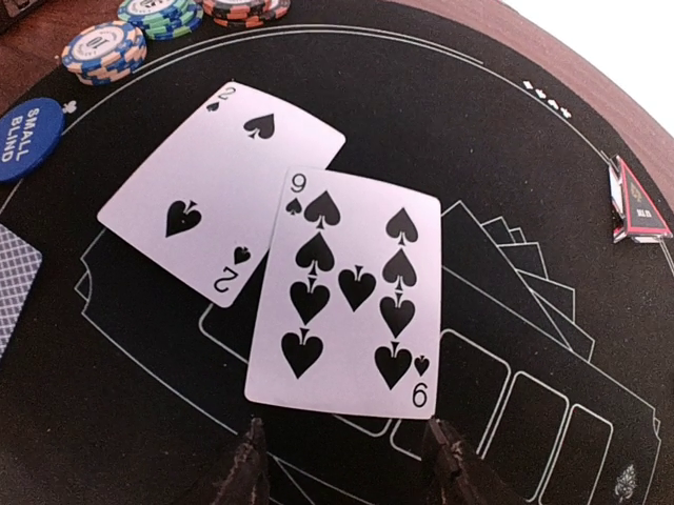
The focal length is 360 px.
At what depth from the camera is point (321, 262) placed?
0.396 ft

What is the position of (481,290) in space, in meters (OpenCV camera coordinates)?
(0.054, 0.016, 0.130)

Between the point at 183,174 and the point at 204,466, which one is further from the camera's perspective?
the point at 183,174

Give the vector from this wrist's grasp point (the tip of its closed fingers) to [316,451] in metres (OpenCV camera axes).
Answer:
(-0.009, 0.007, 0.005)

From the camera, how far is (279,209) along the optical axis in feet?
0.411

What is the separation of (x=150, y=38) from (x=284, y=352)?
0.173 meters

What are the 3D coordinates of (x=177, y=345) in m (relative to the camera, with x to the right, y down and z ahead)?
(-0.051, 0.030, 0.101)

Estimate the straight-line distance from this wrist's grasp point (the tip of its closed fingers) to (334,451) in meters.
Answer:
0.010

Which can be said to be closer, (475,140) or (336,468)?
(336,468)

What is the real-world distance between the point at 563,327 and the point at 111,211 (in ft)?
0.613

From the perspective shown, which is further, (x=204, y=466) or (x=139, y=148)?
(x=139, y=148)

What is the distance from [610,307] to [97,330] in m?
0.218

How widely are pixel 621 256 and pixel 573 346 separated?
0.074m

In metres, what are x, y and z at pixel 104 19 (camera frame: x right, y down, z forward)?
(-0.147, -0.143, 0.155)

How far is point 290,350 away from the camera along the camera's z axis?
0.352 ft

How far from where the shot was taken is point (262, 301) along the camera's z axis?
0.112 meters

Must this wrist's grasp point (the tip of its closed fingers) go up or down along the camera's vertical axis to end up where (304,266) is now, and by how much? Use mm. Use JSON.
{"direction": "up", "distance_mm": 49}

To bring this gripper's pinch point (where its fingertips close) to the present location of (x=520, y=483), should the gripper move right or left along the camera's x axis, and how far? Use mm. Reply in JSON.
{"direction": "right", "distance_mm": 65}

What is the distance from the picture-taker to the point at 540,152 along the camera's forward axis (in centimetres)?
17.2

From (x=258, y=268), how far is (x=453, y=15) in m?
0.240

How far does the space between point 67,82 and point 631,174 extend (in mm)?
330

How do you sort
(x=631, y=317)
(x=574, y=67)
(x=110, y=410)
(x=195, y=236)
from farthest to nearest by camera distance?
(x=574, y=67), (x=631, y=317), (x=195, y=236), (x=110, y=410)

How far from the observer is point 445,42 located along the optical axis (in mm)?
196

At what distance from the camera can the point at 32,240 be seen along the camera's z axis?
0.100 m

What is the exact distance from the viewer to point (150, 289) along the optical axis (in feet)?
0.344

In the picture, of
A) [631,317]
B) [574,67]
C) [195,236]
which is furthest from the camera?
[574,67]

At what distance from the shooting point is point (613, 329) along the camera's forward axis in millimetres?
138
